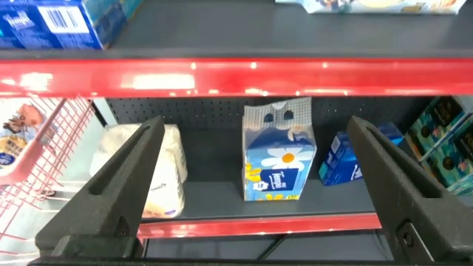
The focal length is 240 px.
### The teal box located at (279,147) width?
135 millimeters

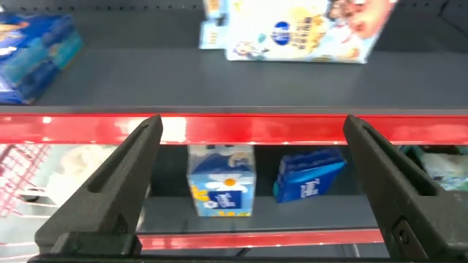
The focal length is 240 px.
### The blue box located at (309,169) width?
153 millimeters

